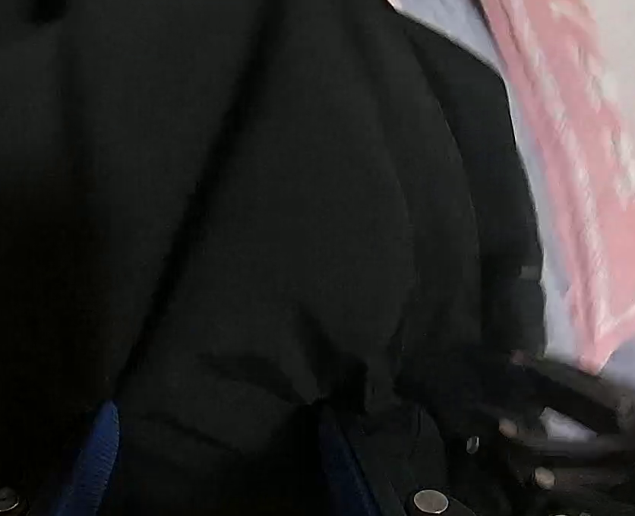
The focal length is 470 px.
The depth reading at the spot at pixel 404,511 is 0.076 m.
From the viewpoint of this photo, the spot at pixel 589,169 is 0.553 m away.
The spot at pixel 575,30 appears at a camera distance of 0.596 m.
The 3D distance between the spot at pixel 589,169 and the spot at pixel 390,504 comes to 0.619 m.
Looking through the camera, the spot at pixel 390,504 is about 0.078 m away.
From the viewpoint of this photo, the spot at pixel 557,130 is 0.568 m away.
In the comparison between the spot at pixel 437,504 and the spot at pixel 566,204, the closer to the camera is the spot at pixel 437,504.
